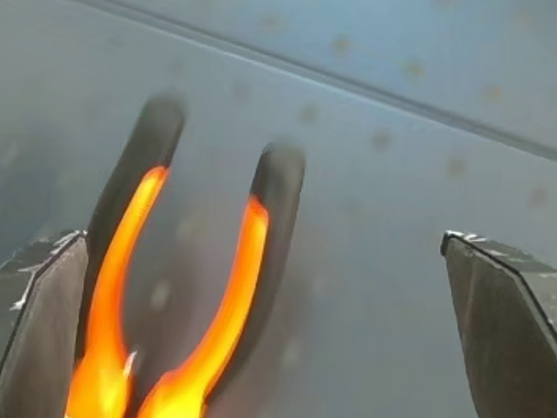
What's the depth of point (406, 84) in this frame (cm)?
20.4 centimetres

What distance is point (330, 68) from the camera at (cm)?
20.9 centimetres

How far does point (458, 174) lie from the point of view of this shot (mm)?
199 millimetres

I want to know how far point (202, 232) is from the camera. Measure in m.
0.210 metres

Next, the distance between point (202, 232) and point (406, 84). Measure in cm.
8.2 centimetres

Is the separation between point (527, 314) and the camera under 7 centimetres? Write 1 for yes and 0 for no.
0

